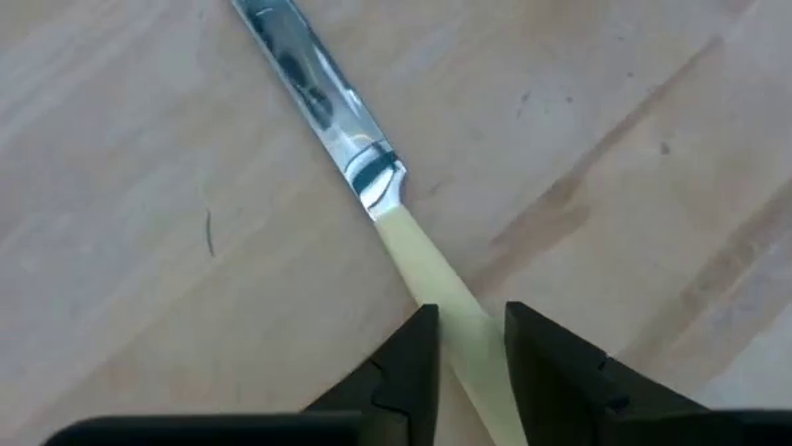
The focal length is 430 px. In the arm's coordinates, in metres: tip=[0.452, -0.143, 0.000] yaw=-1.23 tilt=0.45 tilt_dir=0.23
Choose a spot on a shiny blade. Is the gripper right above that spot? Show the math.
Shiny blade: at (312, 80)
Going straight down, the gripper lands at: (467, 318)
Error right in the image ≈ -0.041 m
Error up in the image ≈ 0.064 m
Image right, in the arm's axes = (cos(yaw), sin(yaw)) = (cos(-1.23), sin(-1.23)) = (0.334, -0.942)
Image up, in the arm's axes = (-sin(yaw), cos(yaw)) = (0.942, 0.334)
Move = error right × image right + error up × image up = -0.041 × (0.334, -0.942) + 0.064 × (0.942, 0.334) = (0.047, 0.060) m
Target = tip + move = (0.452, -0.143) + (0.047, 0.060) = (0.499, -0.083) m
Distance to move = √(0.047² + 0.060²) = 0.076 m
Lined up (within 0.02 m)? 0.076 ≥ 0.02, so no
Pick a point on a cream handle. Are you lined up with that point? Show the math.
Cream handle: at (423, 259)
Going straight down, the gripper lands at: (467, 318)
Error right in the image ≈ -0.010 m
Error up in the image ≈ 0.015 m
Image right, in the arm's axes = (cos(yaw), sin(yaw)) = (cos(-1.23), sin(-1.23)) = (0.334, -0.942)
Image up, in the arm's axes = (-sin(yaw), cos(yaw)) = (0.942, 0.334)
Move = error right × image right + error up × image up = -0.010 × (0.334, -0.942) + 0.015 × (0.942, 0.334) = (0.011, 0.014) m
Target = tip + move = (0.452, -0.143) + (0.011, 0.014) = (0.463, -0.129) m
Distance to move = √(0.011² + 0.014²) = 0.018 m
Lined up (within 0.02 m)? 0.018 < 0.02, so yes
